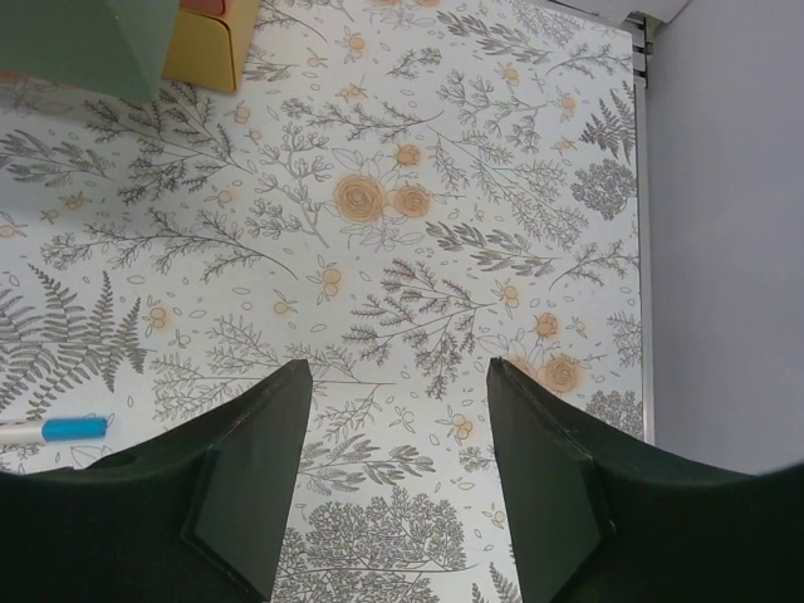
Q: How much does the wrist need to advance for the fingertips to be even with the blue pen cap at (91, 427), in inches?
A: 1.9
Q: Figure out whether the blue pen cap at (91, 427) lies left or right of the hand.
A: left
